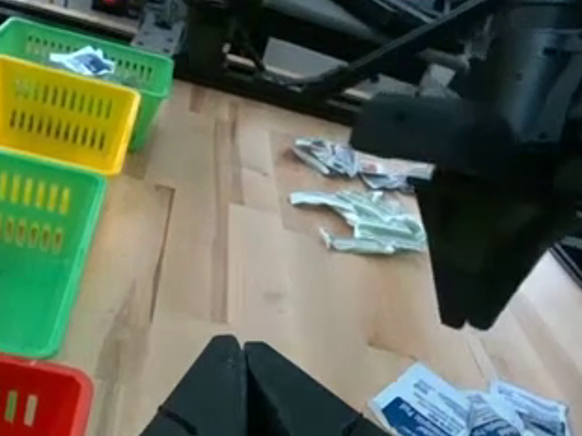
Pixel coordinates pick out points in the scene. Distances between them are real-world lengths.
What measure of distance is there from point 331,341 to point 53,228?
0.195m

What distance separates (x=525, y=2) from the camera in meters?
0.270

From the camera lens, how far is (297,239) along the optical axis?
50.4cm

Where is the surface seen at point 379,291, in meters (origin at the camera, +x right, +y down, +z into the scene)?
(0.066, 0.057, 0.478)

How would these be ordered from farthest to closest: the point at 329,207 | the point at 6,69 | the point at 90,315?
the point at 329,207 > the point at 6,69 > the point at 90,315

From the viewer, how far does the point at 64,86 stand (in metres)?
0.460

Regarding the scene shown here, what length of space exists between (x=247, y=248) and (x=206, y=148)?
159mm

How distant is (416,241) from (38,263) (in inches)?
13.45

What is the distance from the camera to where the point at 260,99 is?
743mm

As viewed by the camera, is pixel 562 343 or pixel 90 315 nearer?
pixel 90 315

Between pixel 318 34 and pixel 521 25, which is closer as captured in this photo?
pixel 521 25

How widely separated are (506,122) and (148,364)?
0.215 m

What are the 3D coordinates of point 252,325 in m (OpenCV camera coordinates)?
(-0.026, 0.070, 0.393)

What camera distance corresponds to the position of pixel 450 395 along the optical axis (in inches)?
14.84

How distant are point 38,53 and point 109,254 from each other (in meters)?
0.272

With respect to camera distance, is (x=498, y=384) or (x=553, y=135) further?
(x=498, y=384)

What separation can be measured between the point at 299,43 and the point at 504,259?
2.663ft

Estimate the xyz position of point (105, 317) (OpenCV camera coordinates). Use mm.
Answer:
(-111, 59, 346)

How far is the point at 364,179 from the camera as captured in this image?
25.86 inches

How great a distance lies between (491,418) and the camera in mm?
367

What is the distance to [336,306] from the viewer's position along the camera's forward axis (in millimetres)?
443

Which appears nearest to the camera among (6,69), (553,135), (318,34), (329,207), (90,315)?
(553,135)

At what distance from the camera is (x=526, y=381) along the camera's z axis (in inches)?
17.47
